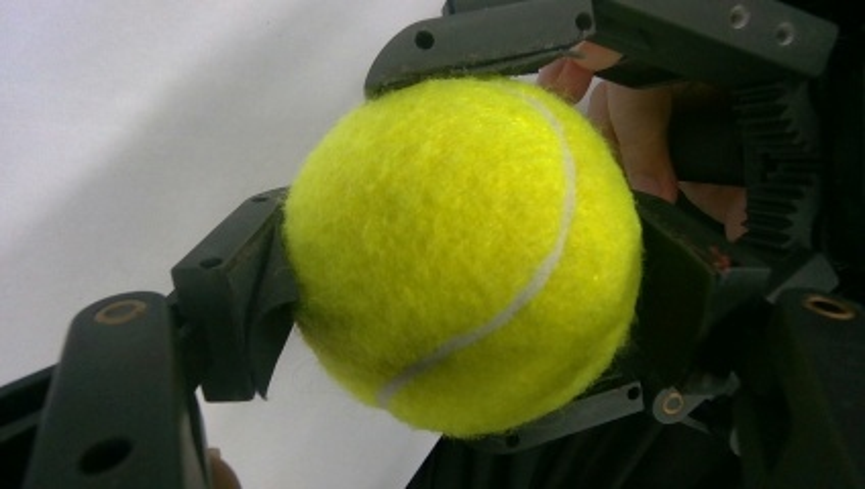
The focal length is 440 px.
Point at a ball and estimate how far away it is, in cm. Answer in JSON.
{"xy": [460, 253], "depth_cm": 6.8}
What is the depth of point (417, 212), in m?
0.069
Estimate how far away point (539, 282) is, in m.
0.068
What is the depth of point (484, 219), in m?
0.068
